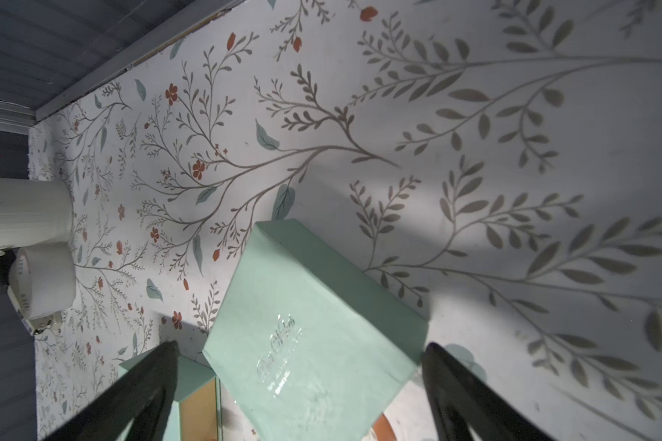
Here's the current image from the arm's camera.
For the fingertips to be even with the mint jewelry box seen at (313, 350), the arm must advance 7 millimetres.
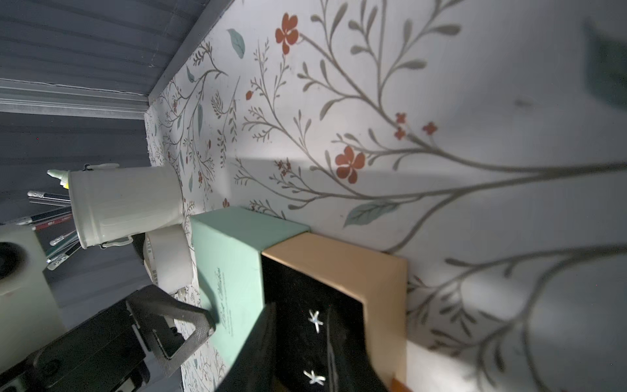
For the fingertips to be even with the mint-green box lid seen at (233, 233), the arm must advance 39 millimetres.
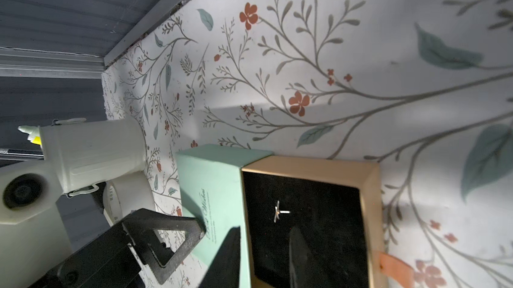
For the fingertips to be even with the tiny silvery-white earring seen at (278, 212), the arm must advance 28 millimetres.
